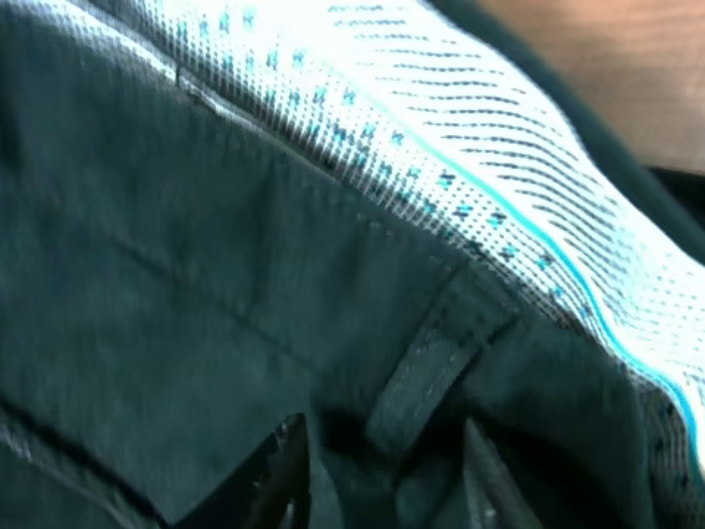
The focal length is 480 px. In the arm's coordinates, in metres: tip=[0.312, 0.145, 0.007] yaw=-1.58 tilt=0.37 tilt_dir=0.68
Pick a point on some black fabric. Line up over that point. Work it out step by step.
Black fabric: pixel (187, 296)
Going straight down, the gripper lands at: (409, 415)
Gap right in the image ~ -0.061 m
Gap up in the image ~ 0.022 m
Image right, in the arm's axes = (cos(yaw), sin(yaw)) = (cos(-1.58), sin(-1.58)) = (-0.009, -1.000)
Image up, in the arm's axes = (-sin(yaw), cos(yaw)) = (1.000, -0.009)
Move = gap right * image right + gap up * image up = -0.061 * (-0.009, -1.000) + 0.022 * (1.000, -0.009) = (0.023, 0.061) m
New position = tip + move = (0.312, 0.145) + (0.023, 0.061) = (0.335, 0.206) m
Length of the move = sqrt(0.023**2 + 0.061**2) = 0.065 m
Already lined up (within 0.02 m)? 0.065 >= 0.02, so no
